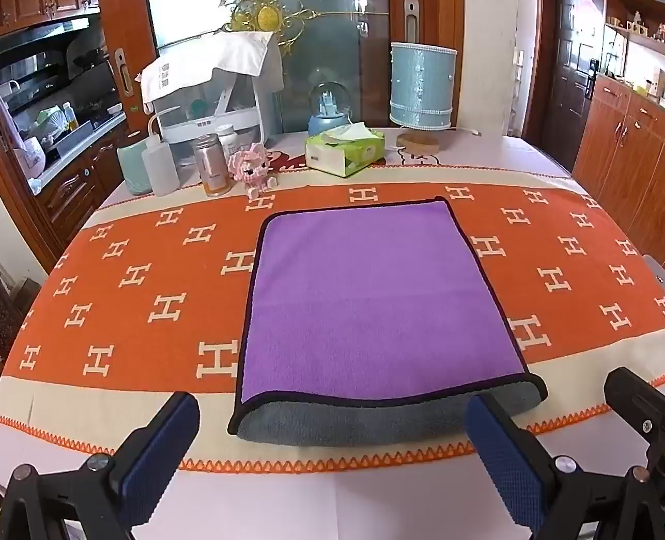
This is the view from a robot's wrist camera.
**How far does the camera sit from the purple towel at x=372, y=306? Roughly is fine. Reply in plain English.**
It's 0.35 m away.

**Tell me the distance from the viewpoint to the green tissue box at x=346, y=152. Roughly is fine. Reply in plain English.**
I'd estimate 0.54 m.

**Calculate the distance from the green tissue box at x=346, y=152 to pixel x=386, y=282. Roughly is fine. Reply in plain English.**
Around 0.28 m.

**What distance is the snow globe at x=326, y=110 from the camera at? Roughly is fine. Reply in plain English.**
Roughly 0.65 m from the viewpoint.

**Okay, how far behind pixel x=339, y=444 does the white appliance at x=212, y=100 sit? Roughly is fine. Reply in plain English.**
About 0.39 m.

